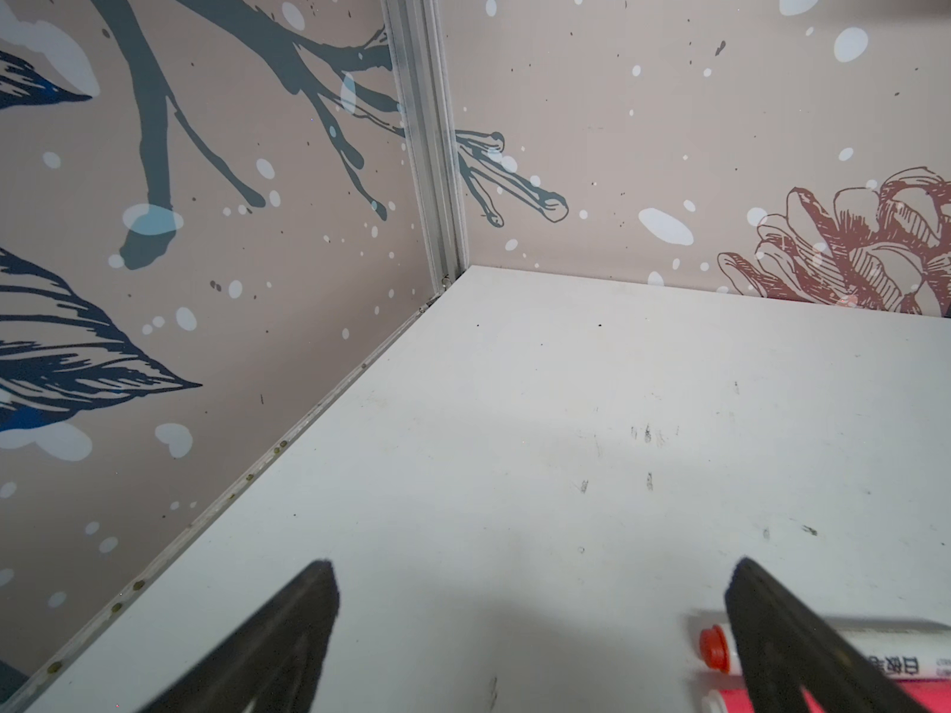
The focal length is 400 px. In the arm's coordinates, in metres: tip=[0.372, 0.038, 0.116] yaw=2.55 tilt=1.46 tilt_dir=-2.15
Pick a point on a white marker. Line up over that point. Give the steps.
White marker: at (908, 652)
Spot straight below the gripper: below the picture
Error right in the picture ≈ 0.152 m
Error up in the picture ≈ 0.021 m
Picture right, in the arm's axes = (cos(yaw), sin(yaw)) = (cos(2.55), sin(2.55)) = (-0.830, 0.558)
Picture up, in the arm's axes = (-sin(yaw), cos(yaw)) = (-0.558, -0.830)
Move = error right * picture right + error up * picture up = 0.152 * (-0.830, 0.558) + 0.021 * (-0.558, -0.830) = (-0.138, 0.067) m
Target = tip + move = (0.372, 0.038) + (-0.138, 0.067) = (0.234, 0.105) m
Length of the move = sqrt((-0.138)^2 + 0.067^2) = 0.153 m
Already lined up (within 0.02 m)? 0.153 >= 0.02, so no
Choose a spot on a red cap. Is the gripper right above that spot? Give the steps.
Red cap: at (714, 644)
Spot straight below the gripper: below the picture
Error right in the picture ≈ 0.075 m
Error up in the picture ≈ 0.024 m
Picture right, in the arm's axes = (cos(yaw), sin(yaw)) = (cos(2.55), sin(2.55)) = (-0.830, 0.558)
Picture up, in the arm's axes = (-sin(yaw), cos(yaw)) = (-0.558, -0.830)
Move = error right * picture right + error up * picture up = 0.075 * (-0.830, 0.558) + 0.024 * (-0.558, -0.830) = (-0.076, 0.022) m
Target = tip + move = (0.372, 0.038) + (-0.076, 0.022) = (0.296, 0.060) m
Length of the move = sqrt((-0.076)^2 + 0.022^2) = 0.079 m
Lined up (within 0.02 m)? 0.079 >= 0.02, so no
